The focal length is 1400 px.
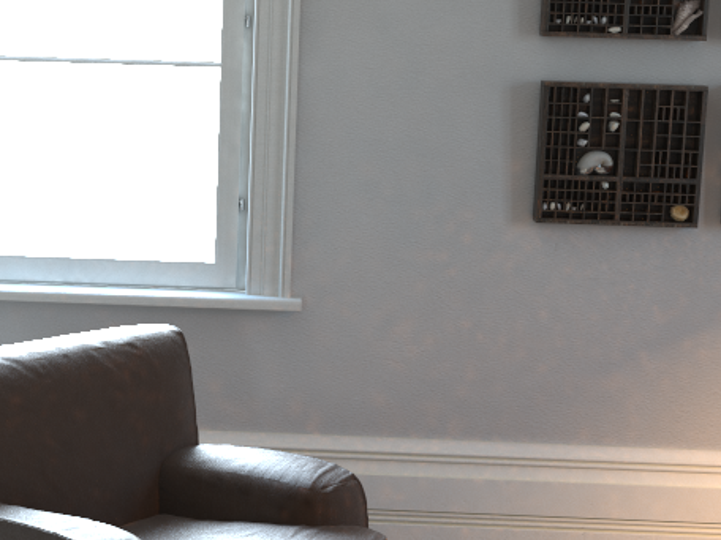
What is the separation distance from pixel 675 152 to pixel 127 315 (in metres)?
1.69

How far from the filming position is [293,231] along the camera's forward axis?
4.18 meters

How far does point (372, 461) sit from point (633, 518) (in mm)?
790

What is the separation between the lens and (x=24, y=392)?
3.12 m

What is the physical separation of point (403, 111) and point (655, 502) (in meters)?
1.38

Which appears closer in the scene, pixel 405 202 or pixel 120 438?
pixel 120 438

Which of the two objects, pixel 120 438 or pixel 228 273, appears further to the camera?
pixel 228 273

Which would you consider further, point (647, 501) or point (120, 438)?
point (647, 501)

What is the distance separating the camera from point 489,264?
4.23 metres

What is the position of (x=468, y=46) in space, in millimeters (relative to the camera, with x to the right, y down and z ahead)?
(316, -656, 4127)

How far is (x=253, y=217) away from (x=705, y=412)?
1469 mm

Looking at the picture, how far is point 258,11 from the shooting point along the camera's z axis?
406cm

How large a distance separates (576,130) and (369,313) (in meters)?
0.81

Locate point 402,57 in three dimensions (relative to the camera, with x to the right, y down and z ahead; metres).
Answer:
(0.12, -0.62, 4.12)

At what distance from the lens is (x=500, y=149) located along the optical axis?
4180mm

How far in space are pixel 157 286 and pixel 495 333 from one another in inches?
40.3

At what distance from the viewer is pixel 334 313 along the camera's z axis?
4.22 meters

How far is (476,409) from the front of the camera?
4.29m

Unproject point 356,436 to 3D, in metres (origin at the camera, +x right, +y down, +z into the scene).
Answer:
(-0.02, 0.50, 4.28)

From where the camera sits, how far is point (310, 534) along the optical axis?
10.2 ft

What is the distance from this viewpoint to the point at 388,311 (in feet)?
13.9
